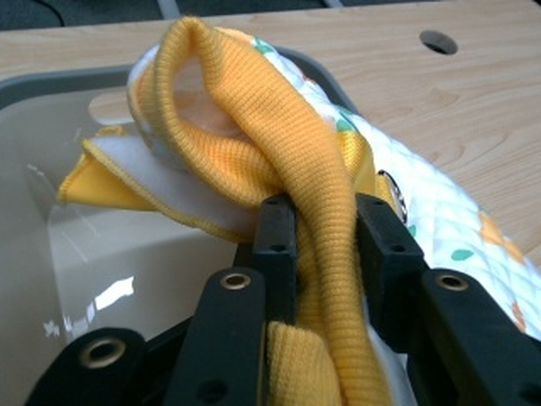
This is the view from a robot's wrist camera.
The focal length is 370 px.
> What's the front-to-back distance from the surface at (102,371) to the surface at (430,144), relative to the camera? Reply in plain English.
Roughly 27.9 cm.
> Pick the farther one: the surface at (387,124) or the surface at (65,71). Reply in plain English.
The surface at (387,124) is the more distant one.
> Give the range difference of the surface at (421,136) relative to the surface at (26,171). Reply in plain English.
Estimated 13.4 cm.
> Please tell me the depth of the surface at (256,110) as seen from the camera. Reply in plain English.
I'd say 9.8 cm.
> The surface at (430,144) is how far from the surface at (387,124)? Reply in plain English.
It comes to 4.3 cm.
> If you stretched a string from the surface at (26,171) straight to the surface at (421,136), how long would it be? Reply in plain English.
Best guess: 31.1 cm.
